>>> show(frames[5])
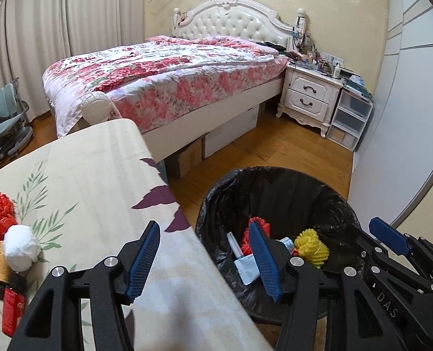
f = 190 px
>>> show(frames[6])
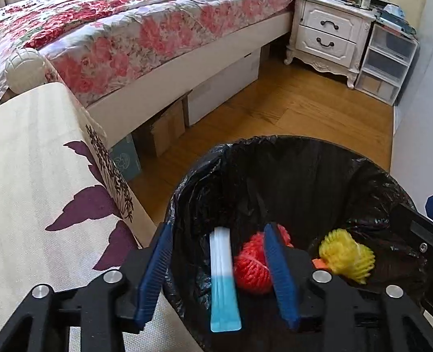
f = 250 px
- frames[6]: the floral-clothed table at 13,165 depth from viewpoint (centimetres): 17
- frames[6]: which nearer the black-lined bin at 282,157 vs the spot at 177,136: black-lined bin at 282,157
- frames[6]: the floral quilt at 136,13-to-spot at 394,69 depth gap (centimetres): 70
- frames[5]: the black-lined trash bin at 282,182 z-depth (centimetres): 35
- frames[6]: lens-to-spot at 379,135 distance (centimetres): 121
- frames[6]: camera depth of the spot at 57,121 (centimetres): 21
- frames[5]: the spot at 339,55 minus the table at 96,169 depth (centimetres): 116
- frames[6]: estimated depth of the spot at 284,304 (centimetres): 8
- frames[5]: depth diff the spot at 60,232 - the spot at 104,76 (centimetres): -40
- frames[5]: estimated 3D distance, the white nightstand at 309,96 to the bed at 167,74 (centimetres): 136
